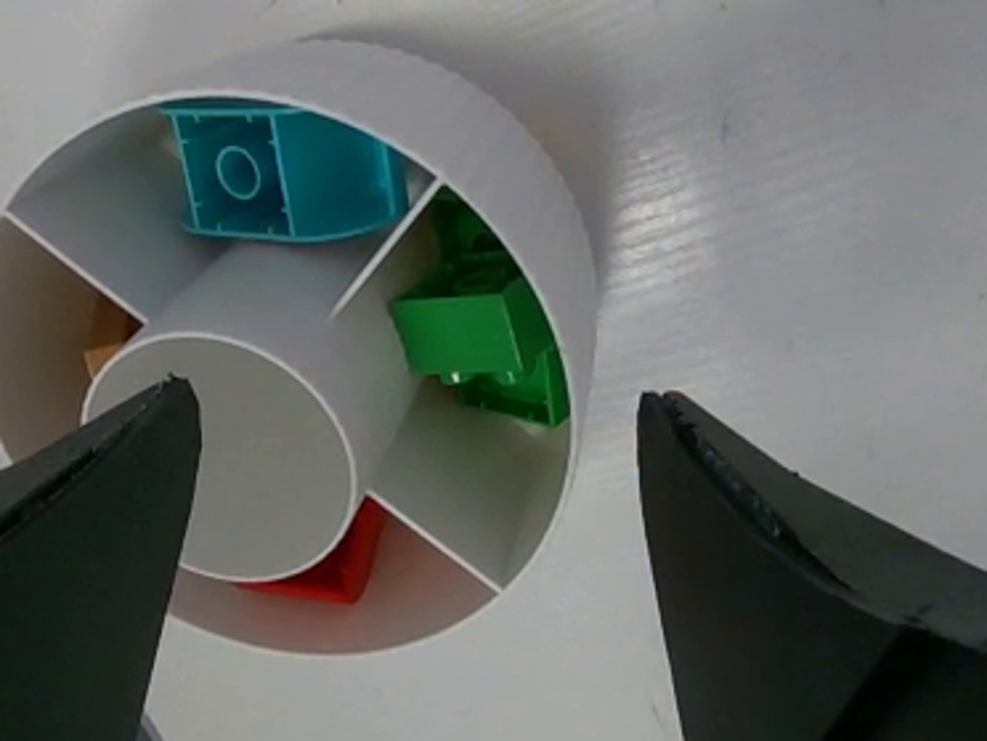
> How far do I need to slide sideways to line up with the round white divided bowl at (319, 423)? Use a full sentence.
I need to move sideways to line up with the round white divided bowl at (319, 423), and the move is 0.9 inches left.
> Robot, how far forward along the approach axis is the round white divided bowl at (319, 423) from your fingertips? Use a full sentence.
Moving straight along its axis, the tool tip reaches the level of the round white divided bowl at (319, 423) after 1.2 inches.
